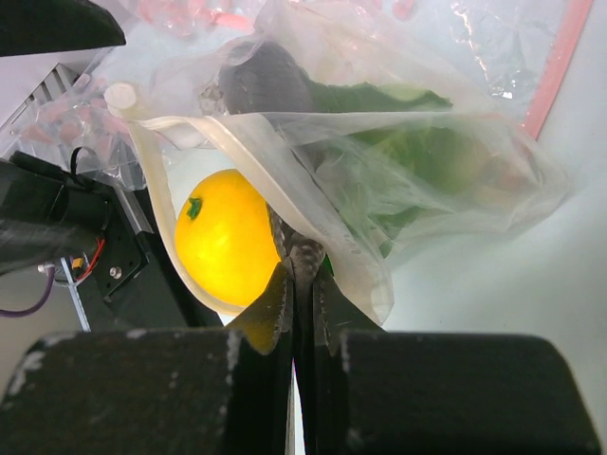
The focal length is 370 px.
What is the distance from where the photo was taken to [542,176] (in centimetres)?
30.0

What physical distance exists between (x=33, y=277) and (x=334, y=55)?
493mm

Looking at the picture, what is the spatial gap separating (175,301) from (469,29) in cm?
41.0

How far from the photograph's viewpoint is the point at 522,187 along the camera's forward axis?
30.6 centimetres

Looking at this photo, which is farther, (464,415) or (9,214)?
(9,214)

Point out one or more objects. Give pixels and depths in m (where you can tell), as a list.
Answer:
- open zipper (171, 122)
- green lettuce (417, 156)
- bag (455, 190): 0.323 m
- yellow-orange fruit (226, 238)

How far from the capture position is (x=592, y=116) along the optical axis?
0.988 ft

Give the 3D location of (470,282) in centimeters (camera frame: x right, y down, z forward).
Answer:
(14.1, 5.0, 30.8)

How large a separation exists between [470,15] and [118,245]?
45.9cm

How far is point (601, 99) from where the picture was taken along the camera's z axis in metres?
0.301

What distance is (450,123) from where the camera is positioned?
1.064 feet

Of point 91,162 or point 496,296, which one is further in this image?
point 91,162

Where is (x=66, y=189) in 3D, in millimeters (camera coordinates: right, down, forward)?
(-257, -37, 393)

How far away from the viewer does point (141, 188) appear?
46.1 centimetres

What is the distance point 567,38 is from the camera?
12.66 inches

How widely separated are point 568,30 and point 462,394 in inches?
16.06

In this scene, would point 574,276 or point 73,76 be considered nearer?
point 574,276

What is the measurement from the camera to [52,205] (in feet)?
1.257
